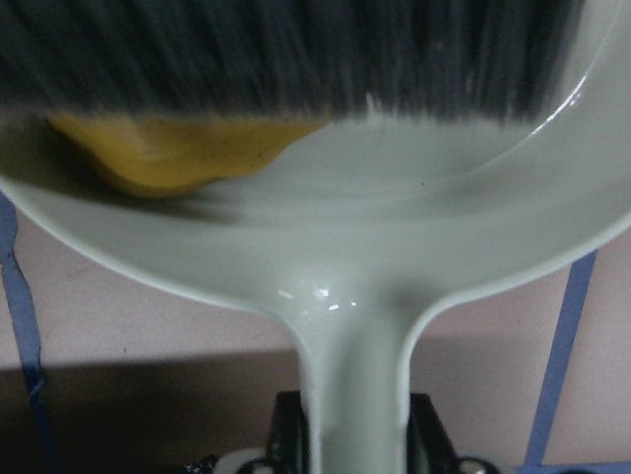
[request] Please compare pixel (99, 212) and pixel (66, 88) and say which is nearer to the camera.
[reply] pixel (66, 88)
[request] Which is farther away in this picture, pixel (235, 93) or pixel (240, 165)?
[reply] pixel (240, 165)
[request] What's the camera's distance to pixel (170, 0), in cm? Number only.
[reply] 11.2
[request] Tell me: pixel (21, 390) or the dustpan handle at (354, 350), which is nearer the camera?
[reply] dustpan handle at (354, 350)
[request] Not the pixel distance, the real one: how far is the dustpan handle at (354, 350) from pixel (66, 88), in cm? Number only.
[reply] 9.5
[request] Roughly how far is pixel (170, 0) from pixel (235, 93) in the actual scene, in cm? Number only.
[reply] 2.8
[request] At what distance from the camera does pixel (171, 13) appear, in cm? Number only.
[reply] 11.4
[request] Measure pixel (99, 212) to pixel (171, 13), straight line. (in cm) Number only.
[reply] 5.8
